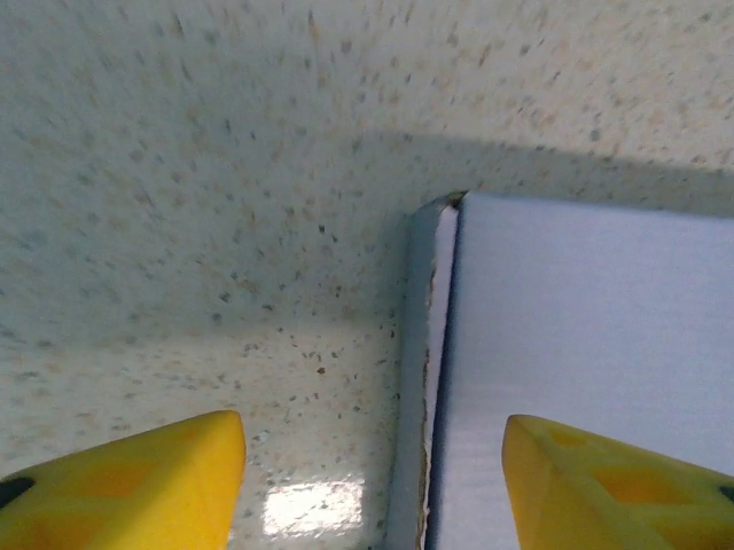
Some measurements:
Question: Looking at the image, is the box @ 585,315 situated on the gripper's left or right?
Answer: Right

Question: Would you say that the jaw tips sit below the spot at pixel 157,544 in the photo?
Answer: No

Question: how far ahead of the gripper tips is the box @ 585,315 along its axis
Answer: 4.0 cm

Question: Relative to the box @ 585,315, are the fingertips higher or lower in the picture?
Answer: Lower

